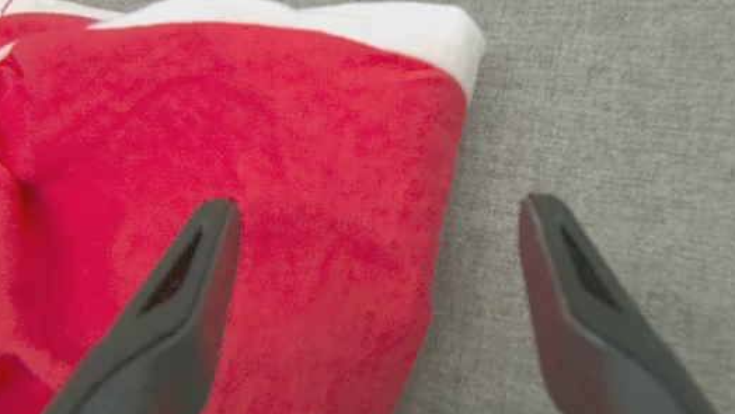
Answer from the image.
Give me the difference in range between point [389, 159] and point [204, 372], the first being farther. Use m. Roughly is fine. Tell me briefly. By about 0.04 m.
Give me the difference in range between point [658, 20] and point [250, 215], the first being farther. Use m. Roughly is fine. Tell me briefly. By about 0.02 m.
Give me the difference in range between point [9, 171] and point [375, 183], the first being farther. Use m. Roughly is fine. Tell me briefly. By about 0.03 m.
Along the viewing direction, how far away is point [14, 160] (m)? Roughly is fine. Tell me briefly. Looks like 0.16 m.
